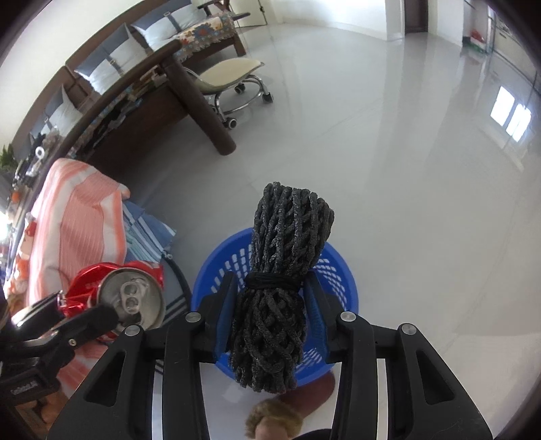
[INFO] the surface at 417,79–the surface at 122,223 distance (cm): 145.4
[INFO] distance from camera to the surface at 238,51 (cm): 124.0
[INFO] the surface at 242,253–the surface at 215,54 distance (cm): 186.0
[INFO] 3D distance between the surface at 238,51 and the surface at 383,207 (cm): 161.6
